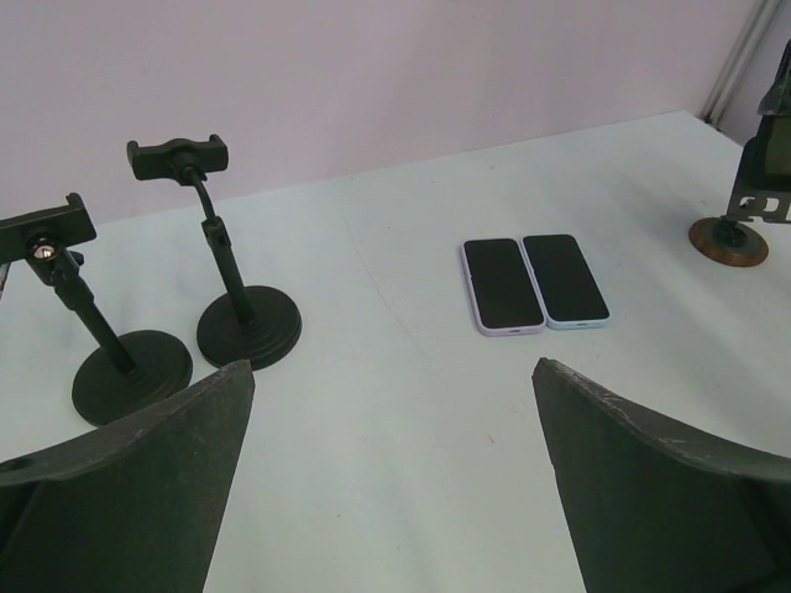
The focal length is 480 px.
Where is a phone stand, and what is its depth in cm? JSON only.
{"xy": [253, 321], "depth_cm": 52.0}
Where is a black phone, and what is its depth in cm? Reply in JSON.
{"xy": [575, 303], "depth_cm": 55.0}
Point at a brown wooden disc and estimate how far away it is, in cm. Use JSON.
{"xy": [745, 256], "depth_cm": 60.3}
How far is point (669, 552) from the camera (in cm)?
7.5
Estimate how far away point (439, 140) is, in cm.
74.3
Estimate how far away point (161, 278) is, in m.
0.59
